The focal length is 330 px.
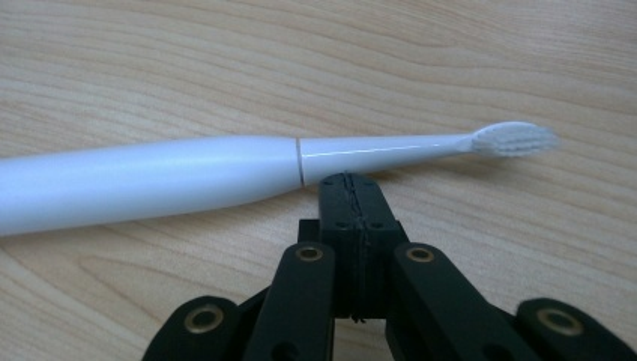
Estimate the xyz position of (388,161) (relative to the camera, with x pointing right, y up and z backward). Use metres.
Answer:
(0.020, 0.005, -0.091)

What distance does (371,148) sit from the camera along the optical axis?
0.295ft

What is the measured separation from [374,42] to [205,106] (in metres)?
0.076

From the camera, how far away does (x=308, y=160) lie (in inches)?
3.54

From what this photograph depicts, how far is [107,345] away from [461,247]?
11.9 centimetres

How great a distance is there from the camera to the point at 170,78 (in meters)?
0.136

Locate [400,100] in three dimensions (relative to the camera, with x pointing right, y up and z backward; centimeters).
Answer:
(3.3, 3.2, -13.0)

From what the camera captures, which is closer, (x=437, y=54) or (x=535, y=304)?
(x=535, y=304)

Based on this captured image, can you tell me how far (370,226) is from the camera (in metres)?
0.076

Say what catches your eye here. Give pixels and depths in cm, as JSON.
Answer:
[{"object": "toothbrush", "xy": [188, 176], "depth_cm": 10.4}]

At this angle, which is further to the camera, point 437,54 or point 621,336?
point 437,54

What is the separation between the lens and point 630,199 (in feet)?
0.374

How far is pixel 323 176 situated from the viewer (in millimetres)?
93

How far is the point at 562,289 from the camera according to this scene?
0.104m

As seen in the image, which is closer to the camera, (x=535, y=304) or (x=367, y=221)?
(x=535, y=304)

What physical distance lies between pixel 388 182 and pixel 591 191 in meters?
0.072

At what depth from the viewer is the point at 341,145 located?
0.090 m

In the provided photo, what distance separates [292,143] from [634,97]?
0.451 feet
